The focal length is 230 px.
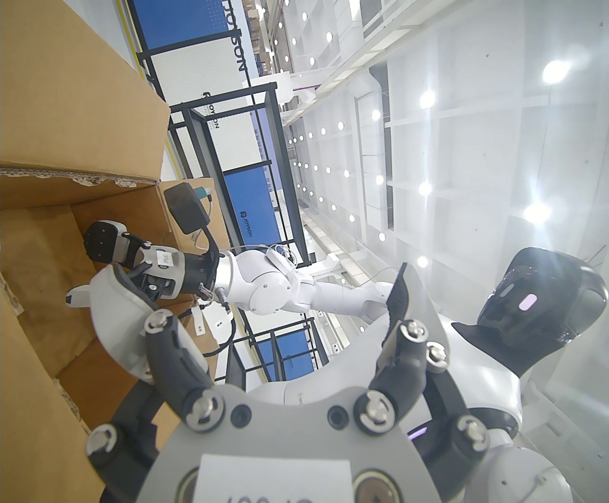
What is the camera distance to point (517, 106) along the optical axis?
3.349 metres

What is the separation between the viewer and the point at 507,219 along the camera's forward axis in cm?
393.4

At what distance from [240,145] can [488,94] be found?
440.6 centimetres

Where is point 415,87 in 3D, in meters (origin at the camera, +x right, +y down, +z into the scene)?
(2.729, -3.697, 4.787)

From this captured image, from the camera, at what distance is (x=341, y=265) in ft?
24.812

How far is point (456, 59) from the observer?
3.905 metres

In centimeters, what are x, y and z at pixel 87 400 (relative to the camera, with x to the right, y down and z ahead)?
(-22.2, 15.8, 23.0)

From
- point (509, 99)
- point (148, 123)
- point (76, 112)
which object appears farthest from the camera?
point (509, 99)

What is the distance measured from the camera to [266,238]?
3.296m

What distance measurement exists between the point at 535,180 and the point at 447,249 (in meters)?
1.986

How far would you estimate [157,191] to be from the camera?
385mm

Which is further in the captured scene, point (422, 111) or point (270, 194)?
point (422, 111)

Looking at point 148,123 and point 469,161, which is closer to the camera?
point 148,123

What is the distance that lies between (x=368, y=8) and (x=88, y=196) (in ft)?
23.996

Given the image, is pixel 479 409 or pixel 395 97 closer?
pixel 479 409

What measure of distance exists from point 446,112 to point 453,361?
18.656ft

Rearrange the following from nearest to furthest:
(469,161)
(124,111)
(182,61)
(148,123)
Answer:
(124,111)
(148,123)
(182,61)
(469,161)

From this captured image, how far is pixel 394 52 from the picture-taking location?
16.326 ft

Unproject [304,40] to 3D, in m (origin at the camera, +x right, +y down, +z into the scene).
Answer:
(0.418, -6.597, 6.642)

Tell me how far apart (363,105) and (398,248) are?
4138 millimetres

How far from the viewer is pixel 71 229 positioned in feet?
1.179

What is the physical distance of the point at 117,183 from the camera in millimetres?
297

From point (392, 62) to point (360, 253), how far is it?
16.721 ft
